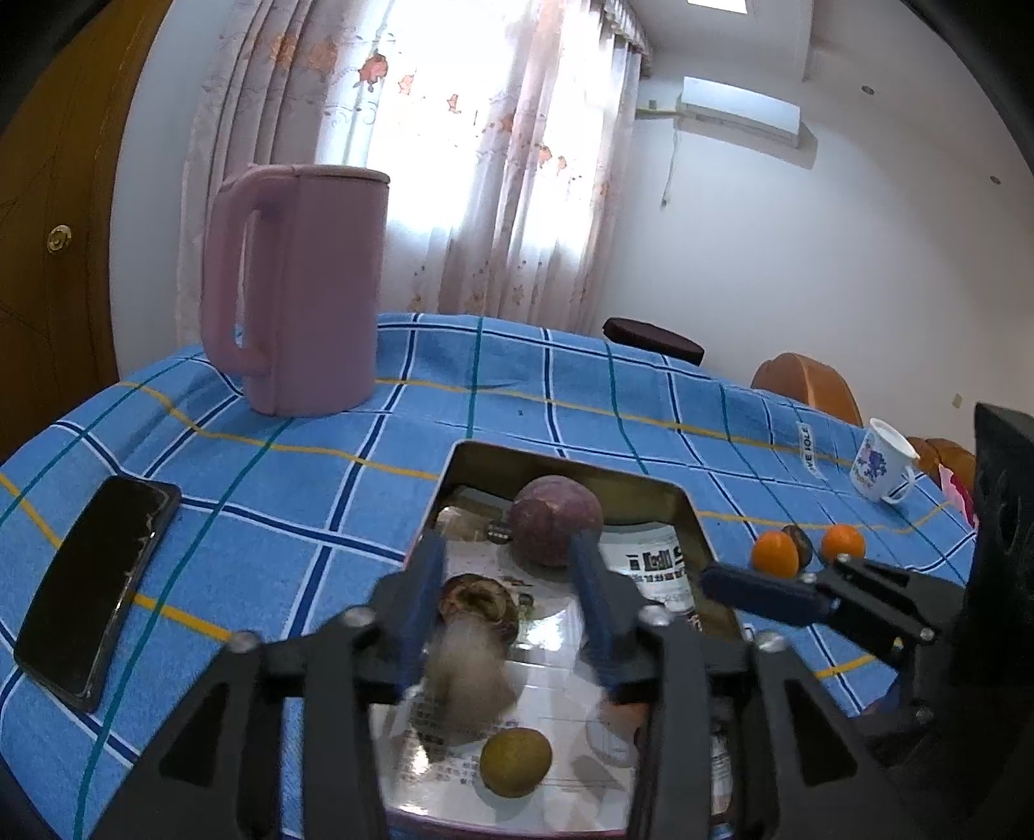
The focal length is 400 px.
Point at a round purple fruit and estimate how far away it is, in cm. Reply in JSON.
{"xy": [558, 530], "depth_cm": 19.3}
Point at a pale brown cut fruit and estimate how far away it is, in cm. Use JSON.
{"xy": [466, 665], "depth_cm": 11.5}
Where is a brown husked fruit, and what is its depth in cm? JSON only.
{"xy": [475, 601], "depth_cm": 15.8}
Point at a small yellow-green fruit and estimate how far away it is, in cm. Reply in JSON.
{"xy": [515, 762], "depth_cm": 10.0}
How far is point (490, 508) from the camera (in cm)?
24.6
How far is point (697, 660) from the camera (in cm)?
6.1
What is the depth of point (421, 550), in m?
0.10
